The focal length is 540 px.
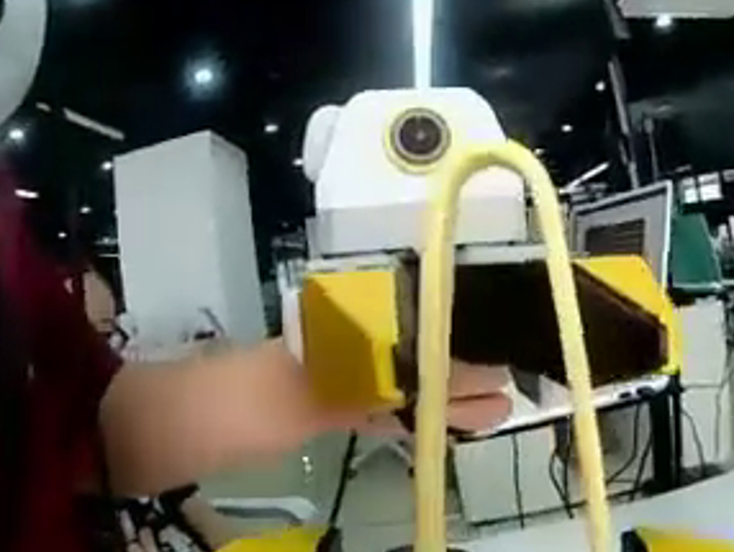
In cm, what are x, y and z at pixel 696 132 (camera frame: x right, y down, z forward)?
(110.9, -51.3, 156.1)

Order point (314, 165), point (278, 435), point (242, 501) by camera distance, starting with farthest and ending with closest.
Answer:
1. point (242, 501)
2. point (278, 435)
3. point (314, 165)

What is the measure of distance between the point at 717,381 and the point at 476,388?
179.6 centimetres

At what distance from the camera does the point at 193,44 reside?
11.782 feet

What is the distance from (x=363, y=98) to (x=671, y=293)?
5.819 feet

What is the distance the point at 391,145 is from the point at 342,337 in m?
0.113

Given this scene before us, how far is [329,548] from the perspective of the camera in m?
0.095

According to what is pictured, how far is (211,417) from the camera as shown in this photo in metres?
0.292

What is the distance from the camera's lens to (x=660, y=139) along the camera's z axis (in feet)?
5.392

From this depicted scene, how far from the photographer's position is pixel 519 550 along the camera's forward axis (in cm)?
48.2

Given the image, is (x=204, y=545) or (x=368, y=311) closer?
(x=368, y=311)

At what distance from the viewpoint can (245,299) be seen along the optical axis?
5.057 m

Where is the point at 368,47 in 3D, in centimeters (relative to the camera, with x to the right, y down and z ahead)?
(-4.7, -172.7, 386.4)

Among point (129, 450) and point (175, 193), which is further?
point (175, 193)

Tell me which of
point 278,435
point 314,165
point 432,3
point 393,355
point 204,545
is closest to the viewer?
point 393,355

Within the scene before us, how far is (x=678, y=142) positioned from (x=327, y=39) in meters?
2.814

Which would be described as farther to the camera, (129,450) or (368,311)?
(129,450)

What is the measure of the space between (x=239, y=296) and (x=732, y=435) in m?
4.159

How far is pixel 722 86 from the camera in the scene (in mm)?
1535

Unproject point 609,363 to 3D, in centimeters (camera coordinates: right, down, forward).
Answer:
(4.3, 1.6, 9.0)

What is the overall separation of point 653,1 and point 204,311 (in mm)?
3992

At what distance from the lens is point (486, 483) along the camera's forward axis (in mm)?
1959

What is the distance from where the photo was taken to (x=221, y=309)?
4.563 metres
